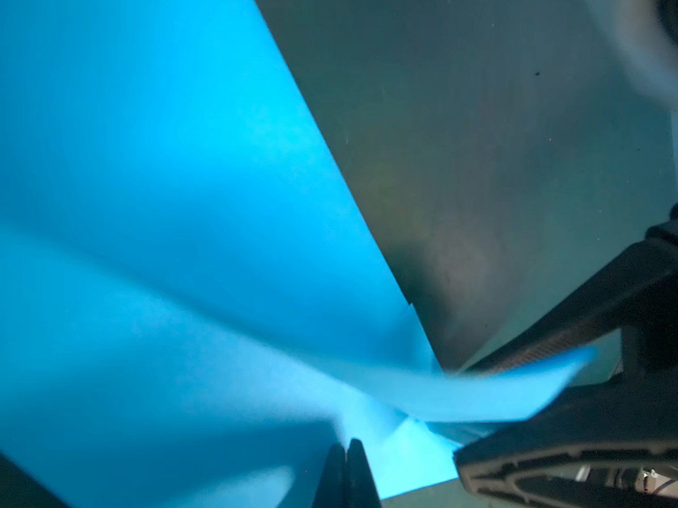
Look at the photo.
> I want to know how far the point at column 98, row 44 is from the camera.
~0.064m
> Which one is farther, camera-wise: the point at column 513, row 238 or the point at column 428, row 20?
the point at column 513, row 238
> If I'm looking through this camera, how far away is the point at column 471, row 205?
~0.136m
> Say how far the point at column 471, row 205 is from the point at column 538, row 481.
~0.098m
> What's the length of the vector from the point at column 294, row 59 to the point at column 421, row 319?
~0.094m
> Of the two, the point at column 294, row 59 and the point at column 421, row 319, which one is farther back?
the point at column 421, row 319
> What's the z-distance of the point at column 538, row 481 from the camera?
~0.083m
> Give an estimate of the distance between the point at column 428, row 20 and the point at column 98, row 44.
~0.113m
